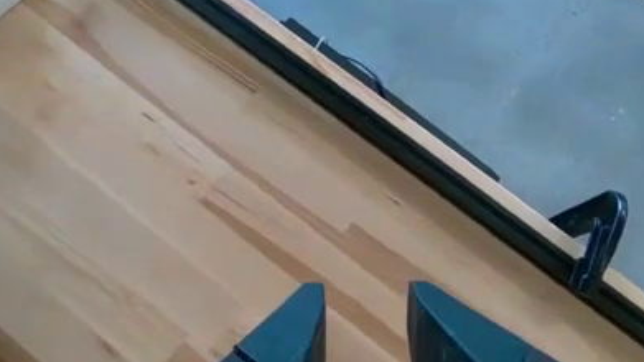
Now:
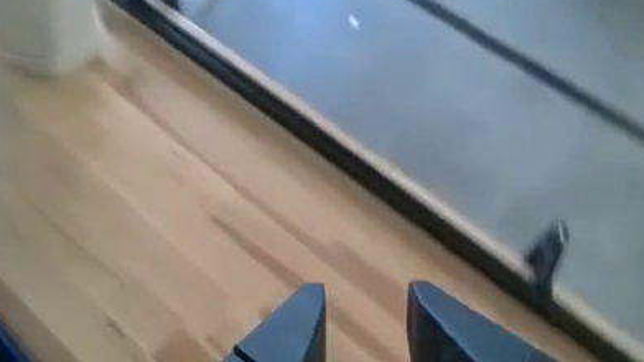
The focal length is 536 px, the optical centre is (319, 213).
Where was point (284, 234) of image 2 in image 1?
[290, 217]
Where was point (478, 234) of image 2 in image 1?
[517, 204]
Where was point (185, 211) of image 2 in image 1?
[170, 195]
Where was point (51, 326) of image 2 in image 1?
[32, 350]
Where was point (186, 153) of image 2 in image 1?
[163, 118]
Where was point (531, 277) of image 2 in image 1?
[579, 257]
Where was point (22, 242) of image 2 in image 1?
out of view
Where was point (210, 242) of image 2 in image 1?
[203, 233]
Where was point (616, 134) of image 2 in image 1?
[642, 0]
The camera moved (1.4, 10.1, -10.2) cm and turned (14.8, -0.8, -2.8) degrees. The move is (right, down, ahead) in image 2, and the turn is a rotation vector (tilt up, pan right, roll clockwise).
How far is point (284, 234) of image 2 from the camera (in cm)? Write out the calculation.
Match in image 1: (290, 217)
Lens distortion: small
Corrected for the turn = (290, 217) rotated by (-14.8, 0.8, 2.8) degrees = (293, 357)
Parallax in y = 357 - 234 = 123 px
Pixels from centre = 357 - 213 = 144 px
Depth = (focal length · move down - pixels from centre · move ahead) / parallax = (536 · 10.1 - 144 · (-10.2)) / 123 = (5413.6 - (-1468.8)) / 123 = 6882.4 / 123 = 56.0 cm
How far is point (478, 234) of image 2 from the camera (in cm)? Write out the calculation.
Match in image 1: (517, 204)
Lens distortion: small
Corrected for the turn = (517, 204) rotated by (-14.8, 0.8, 2.8) degrees = (529, 356)
Parallax in y = 356 - 234 = 122 px
Pixels from centre = 356 - 213 = 143 px
Depth = (focal length · move down - pixels from centre · move ahead) / parallax = (536 · 10.1 - 143 · (-10.2)) / 122 = (5413.6 - (-1458.6)) / 122 = 6872.2 / 122 = 56.3 cm
